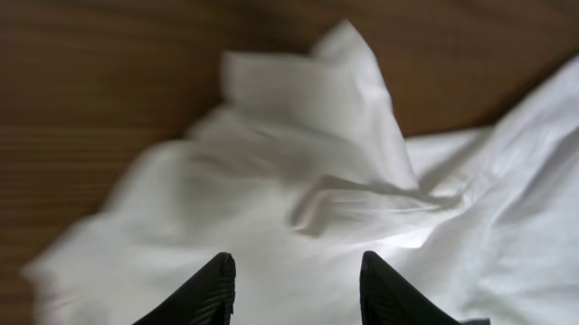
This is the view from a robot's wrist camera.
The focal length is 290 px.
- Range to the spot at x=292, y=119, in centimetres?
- 18.3 cm
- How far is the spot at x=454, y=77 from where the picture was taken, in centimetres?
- 20.2 cm
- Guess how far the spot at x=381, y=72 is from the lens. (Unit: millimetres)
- 195 mm
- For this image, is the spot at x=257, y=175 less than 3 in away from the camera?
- no
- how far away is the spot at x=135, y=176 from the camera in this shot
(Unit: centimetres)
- 16.7 cm
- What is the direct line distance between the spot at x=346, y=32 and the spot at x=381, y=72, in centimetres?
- 3.5 cm
